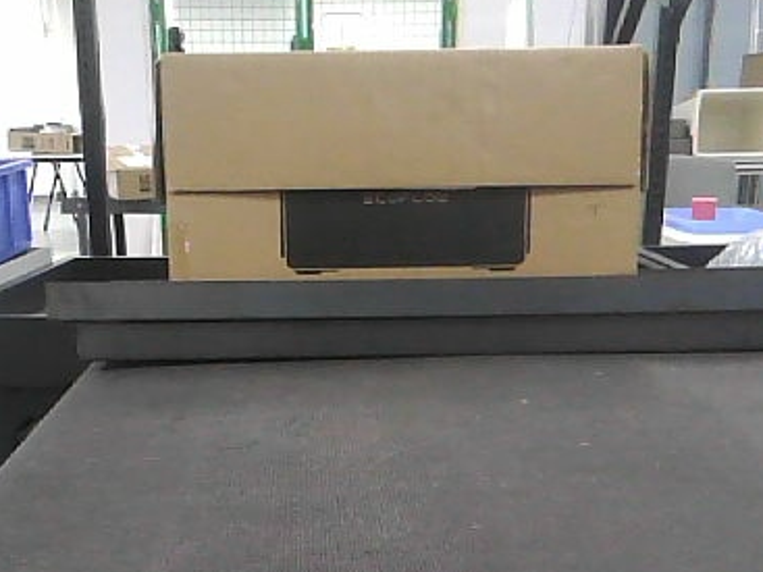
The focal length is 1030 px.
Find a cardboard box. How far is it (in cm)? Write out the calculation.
Position in the image: (341, 163)
Edge pixels: (164, 168), (640, 160)
Size in the image = sqrt((640 - 164)**2 + (168 - 160)**2) = 476 px
Real size ~ 46.1 cm
Depth = focal length * real size / size in the image = 1030 * 46.1 / 476 = 99.8 cm
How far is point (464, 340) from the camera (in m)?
1.013
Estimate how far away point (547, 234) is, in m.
1.008
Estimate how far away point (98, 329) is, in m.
1.006
